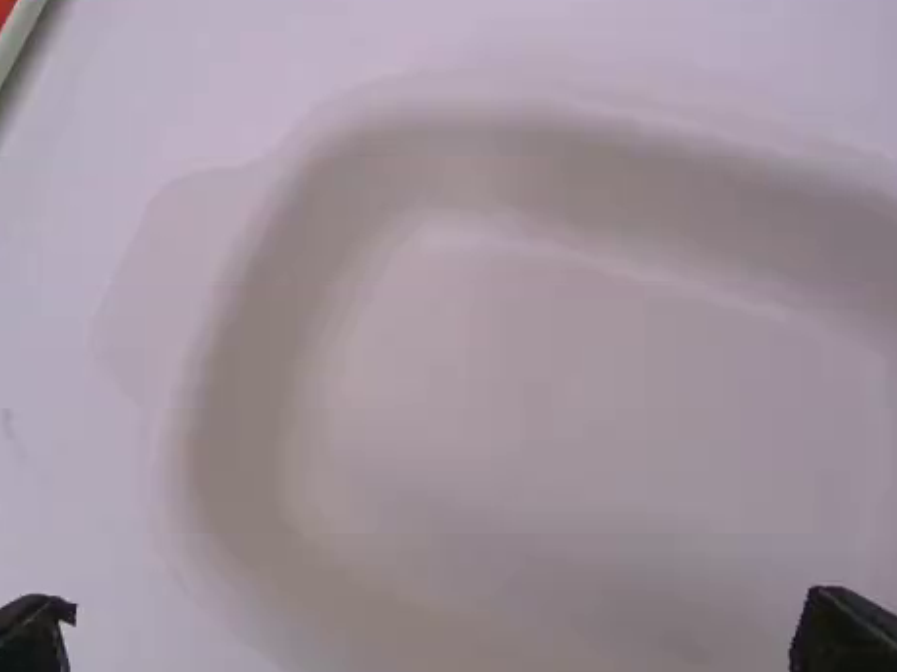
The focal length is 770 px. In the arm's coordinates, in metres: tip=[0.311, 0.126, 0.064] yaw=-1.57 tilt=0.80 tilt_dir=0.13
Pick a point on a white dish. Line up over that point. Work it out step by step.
White dish: pixel (585, 133)
Where the gripper would land: (491, 629)
Gap right in the picture ≈ 0.030 m
Gap up in the picture ≈ 0.116 m
Picture right, in the arm's axes = (cos(yaw), sin(yaw)) = (cos(-1.57), sin(-1.57)) = (0.001, -1.000)
Picture up, in the arm's axes = (-sin(yaw), cos(yaw)) = (1.000, 0.001)
Move = gap right * picture right + gap up * picture up = 0.030 * (0.001, -1.000) + 0.116 * (1.000, 0.001) = (0.116, -0.030) m
Target = tip + move = (0.311, 0.126) + (0.116, -0.030) = (0.427, 0.096) m
Length of the move = sqrt(0.116^2 + (-0.030)^2) = 0.120 m
Already lined up (within 0.02 m)? 0.120 >= 0.02, so no
